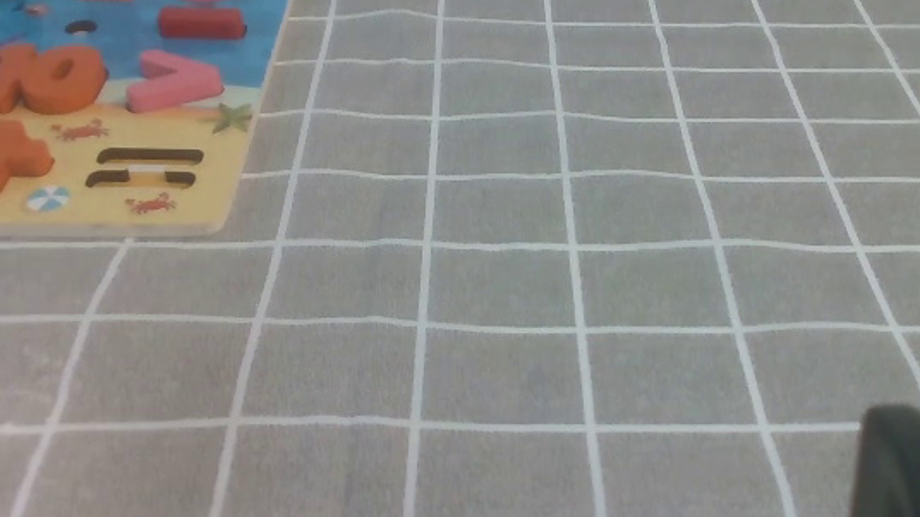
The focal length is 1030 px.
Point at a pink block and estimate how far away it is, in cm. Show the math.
Location: (177, 81)
Edges: (133, 84), (217, 67)
Span in pixels = √((217 - 133)² + (84 - 67)²) = 86 px
True span ≈ 3.1 cm
Depth = focal length · true span / span in pixels = 1030 · 3.1 / 86 = 37.1 cm
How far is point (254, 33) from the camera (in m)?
0.433
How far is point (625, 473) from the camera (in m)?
0.274
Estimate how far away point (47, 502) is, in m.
0.261
